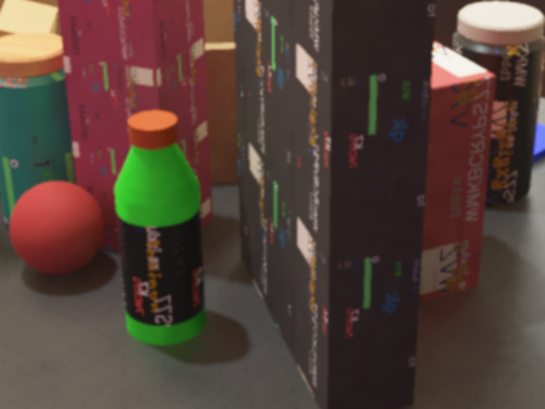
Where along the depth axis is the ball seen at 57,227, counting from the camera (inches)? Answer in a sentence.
The ball seen at 57,227 is at a depth of 30.2 in.

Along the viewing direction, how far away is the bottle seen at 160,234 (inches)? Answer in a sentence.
From the lens, the bottle seen at 160,234 is about 27.1 in away.

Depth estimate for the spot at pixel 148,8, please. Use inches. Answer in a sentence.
Looking through the camera, the spot at pixel 148,8 is about 28.7 in away.

